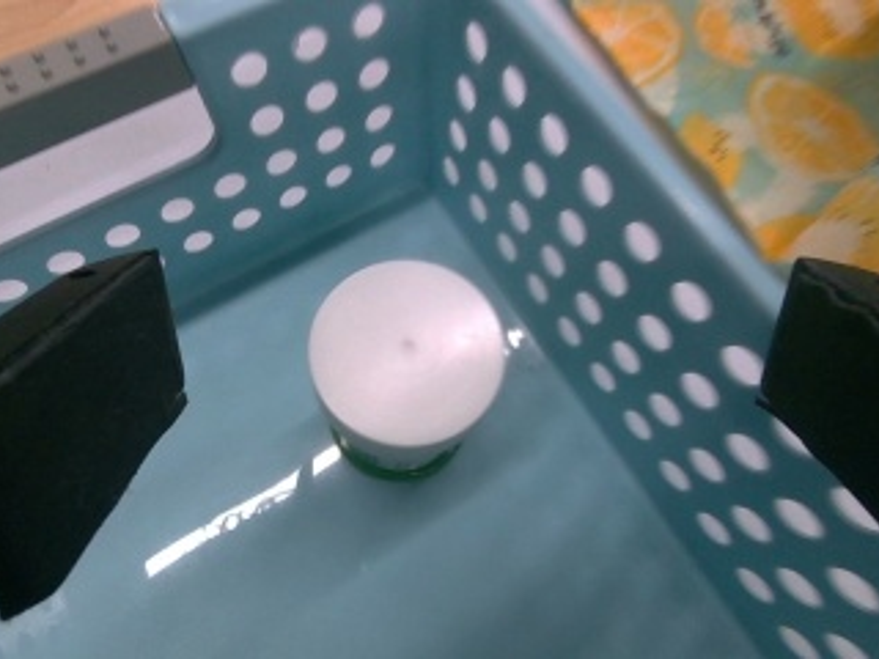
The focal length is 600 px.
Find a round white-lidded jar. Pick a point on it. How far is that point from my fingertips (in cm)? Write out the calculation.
Where the fingertips would meet: pixel (457, 303), depth ≈ 10.8 cm
Round white-lidded jar: pixel (405, 333), depth ≈ 12.2 cm
Forward = object depth − fingertip depth = 12.2 − 10.8 = 1.4 cm
Right of the fingertips ≈ -1.0 cm
Down from the fingertips ≈ 0.5 cm
Distance = √(forward² + right² + down²) = √(1.4² + (-1.0)² + 0.5²) = 1.8 cm
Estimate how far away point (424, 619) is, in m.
0.153
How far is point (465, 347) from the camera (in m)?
0.121
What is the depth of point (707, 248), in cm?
10.4
